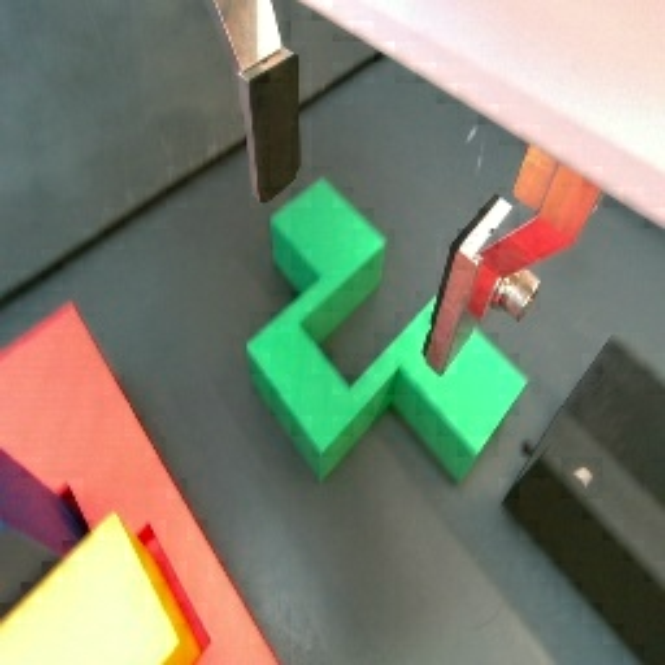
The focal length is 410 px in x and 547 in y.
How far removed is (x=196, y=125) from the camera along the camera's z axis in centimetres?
30.9

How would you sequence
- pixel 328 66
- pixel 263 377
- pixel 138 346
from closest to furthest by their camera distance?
pixel 263 377 → pixel 138 346 → pixel 328 66

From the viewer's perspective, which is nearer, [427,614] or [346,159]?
[427,614]

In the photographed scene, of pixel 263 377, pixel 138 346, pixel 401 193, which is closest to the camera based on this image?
pixel 263 377

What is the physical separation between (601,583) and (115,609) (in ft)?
0.640

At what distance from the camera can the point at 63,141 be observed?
0.869ft

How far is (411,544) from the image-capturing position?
7.99 inches

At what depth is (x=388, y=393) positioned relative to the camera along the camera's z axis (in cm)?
22.3

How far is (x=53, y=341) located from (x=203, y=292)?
0.323 ft

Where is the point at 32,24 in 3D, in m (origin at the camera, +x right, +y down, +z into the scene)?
(-0.180, -0.144, 0.249)

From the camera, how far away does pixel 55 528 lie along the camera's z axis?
12.9 centimetres

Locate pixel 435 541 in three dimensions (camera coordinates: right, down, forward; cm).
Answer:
(5.6, 7.8, 20.4)

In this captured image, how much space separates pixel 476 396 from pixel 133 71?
277 mm

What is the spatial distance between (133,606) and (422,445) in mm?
156

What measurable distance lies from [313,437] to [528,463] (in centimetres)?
11.3

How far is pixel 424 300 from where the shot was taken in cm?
27.1

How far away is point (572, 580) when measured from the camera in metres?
0.194

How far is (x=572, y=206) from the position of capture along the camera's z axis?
0.310 ft

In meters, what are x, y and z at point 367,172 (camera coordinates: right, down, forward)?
(0.035, -0.098, 0.327)

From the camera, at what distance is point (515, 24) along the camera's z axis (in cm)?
6.1

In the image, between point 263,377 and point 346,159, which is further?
point 346,159

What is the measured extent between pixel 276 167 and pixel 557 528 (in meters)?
0.176

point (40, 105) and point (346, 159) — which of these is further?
point (346, 159)
